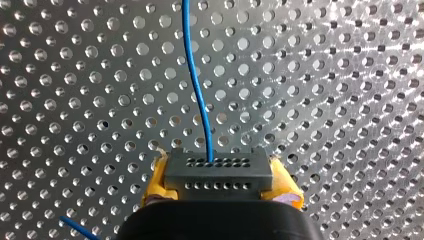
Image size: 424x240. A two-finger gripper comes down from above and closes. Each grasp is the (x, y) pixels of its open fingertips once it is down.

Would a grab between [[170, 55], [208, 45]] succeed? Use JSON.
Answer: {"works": true}

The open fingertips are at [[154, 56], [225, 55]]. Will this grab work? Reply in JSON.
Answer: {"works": true}

